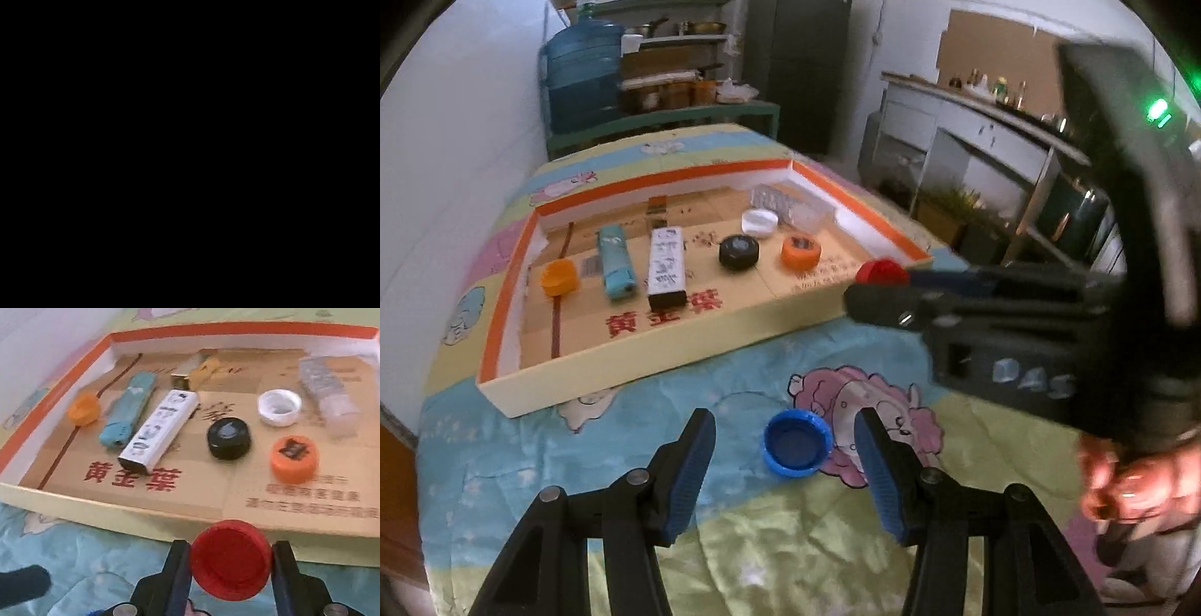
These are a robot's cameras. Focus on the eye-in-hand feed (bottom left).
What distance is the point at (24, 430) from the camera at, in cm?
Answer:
26
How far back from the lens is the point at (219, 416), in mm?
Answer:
243
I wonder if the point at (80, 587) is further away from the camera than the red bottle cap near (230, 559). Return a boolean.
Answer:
True
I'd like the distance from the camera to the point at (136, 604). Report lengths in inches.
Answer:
3
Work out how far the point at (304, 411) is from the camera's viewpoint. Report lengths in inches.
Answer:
9
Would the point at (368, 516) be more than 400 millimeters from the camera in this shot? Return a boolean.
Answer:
False
